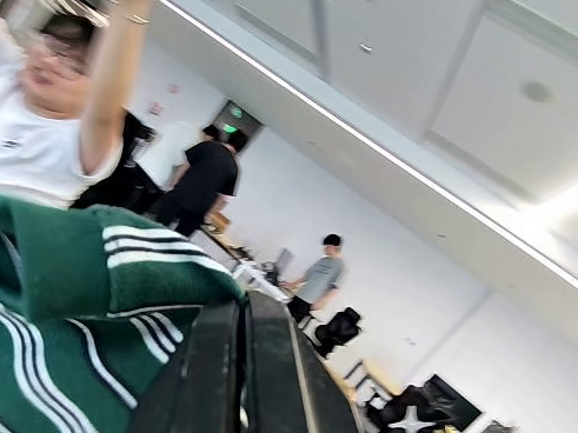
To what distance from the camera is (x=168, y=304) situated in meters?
0.089

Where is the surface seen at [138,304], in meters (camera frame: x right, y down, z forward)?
(-0.039, 0.023, 0.087)

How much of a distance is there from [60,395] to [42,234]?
5.0 centimetres

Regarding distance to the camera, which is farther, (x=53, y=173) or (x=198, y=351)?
(x=53, y=173)

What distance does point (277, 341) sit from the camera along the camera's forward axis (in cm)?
6.9

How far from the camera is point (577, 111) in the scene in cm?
215.5

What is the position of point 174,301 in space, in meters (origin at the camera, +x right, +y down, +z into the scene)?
(-0.030, 0.022, 0.089)

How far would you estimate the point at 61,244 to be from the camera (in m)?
0.087

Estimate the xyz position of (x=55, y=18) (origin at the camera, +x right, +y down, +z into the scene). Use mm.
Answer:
(-564, -478, 877)

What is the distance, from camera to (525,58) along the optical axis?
6.962ft

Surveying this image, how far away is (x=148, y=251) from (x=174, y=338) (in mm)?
27

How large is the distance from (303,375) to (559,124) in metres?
2.773

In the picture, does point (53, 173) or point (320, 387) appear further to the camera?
point (53, 173)

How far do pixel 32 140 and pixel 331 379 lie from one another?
3.309ft

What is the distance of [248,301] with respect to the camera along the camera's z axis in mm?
80

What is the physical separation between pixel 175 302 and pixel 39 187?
952 millimetres

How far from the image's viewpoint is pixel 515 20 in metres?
2.003

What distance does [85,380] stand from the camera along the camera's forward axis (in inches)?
3.76

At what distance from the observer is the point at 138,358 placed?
96 millimetres

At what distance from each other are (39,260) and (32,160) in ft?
3.077

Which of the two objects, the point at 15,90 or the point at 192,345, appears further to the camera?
the point at 15,90
